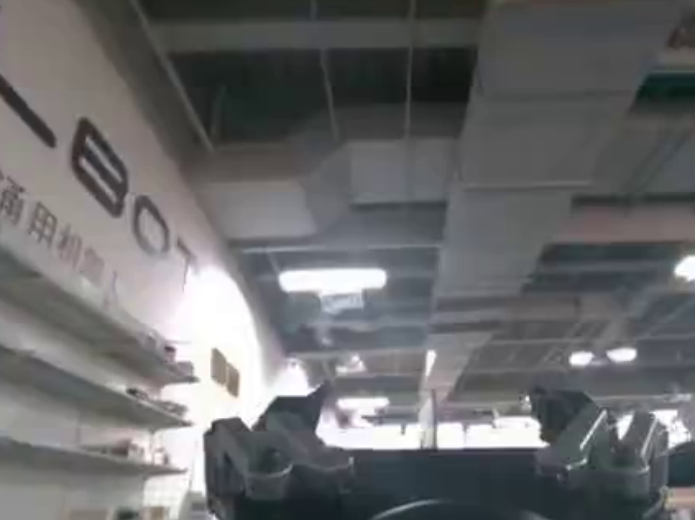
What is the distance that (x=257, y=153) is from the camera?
4.14m

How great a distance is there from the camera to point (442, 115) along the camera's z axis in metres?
3.93

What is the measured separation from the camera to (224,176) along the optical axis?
406.9 cm

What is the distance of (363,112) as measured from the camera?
402.3 cm

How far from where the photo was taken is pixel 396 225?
470.0 cm

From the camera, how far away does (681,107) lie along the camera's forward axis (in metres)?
3.72

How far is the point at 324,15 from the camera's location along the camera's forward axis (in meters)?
3.19

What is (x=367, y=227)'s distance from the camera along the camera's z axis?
185.94 inches

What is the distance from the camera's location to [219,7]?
325.0 cm
